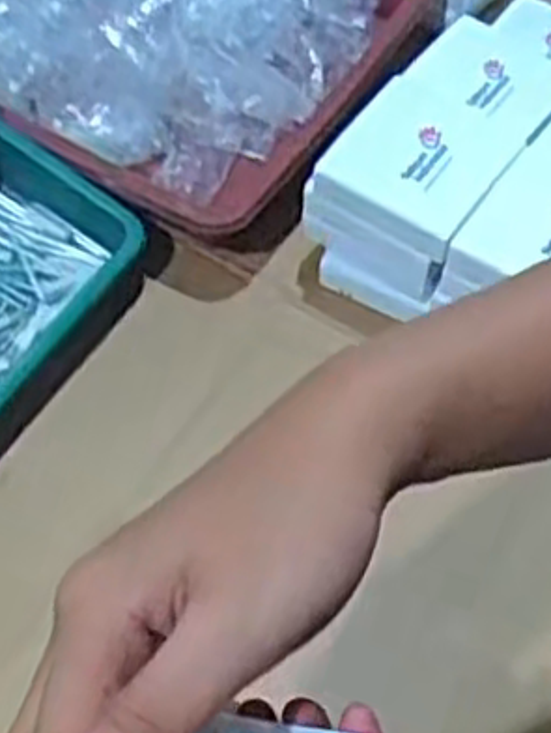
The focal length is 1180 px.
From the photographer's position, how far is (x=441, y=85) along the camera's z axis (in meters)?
0.69

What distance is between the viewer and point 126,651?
30.8 centimetres

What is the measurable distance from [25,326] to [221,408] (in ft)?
0.39

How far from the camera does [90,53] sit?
730 mm

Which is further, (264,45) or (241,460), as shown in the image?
(264,45)

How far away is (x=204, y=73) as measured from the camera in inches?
29.18

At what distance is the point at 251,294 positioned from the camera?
27.89 inches

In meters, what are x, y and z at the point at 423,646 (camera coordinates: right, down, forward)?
(0.075, 0.142, 0.585)

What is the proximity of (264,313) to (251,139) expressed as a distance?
12.0 centimetres

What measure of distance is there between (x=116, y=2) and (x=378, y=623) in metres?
0.40

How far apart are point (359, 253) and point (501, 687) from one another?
0.26 m

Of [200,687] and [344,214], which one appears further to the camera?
[344,214]

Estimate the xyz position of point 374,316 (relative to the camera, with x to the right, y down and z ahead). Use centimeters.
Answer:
(5.9, -2.8, 70.4)

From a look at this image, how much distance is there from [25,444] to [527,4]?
16.99 inches

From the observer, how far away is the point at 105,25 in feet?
2.40

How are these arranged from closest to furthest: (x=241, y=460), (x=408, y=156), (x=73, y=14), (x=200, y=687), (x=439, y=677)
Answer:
1. (x=200, y=687)
2. (x=241, y=460)
3. (x=439, y=677)
4. (x=408, y=156)
5. (x=73, y=14)

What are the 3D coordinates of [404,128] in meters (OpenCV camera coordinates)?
(0.070, -0.127, 0.658)

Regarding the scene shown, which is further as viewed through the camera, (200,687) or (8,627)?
(8,627)

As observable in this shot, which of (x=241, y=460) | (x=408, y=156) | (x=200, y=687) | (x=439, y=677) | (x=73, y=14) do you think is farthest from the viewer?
(x=73, y=14)

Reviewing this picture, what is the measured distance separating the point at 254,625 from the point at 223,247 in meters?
0.45

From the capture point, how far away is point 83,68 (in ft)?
2.39

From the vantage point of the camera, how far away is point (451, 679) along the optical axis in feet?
1.88

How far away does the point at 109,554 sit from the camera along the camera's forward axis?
1.063ft
